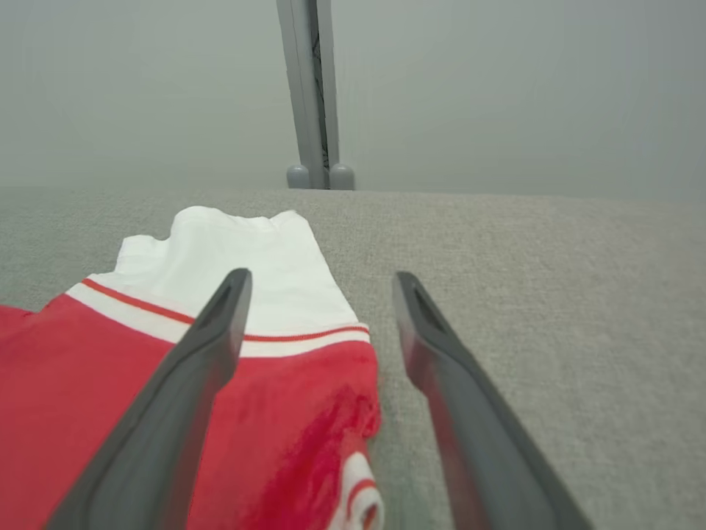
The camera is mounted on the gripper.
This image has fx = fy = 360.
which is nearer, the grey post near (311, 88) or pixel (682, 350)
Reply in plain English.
When the grey post near (311, 88) and pixel (682, 350) are compared by distance to the camera, the closer is pixel (682, 350).
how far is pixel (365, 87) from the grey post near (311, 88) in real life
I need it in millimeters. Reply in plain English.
The 3D distance between the grey post near (311, 88) and pixel (365, 87) comes to 76 mm.
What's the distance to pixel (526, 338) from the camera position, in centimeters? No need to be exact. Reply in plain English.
The distance from the camera to pixel (526, 338) is 17 cm.
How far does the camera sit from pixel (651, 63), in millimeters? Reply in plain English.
Pixel (651, 63) appears at a camera distance of 429 mm.
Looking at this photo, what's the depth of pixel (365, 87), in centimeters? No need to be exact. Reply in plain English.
The camera is separated from pixel (365, 87) by 50 cm.
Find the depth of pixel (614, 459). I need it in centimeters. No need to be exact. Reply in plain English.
In this image, the depth of pixel (614, 459) is roughly 13 cm.
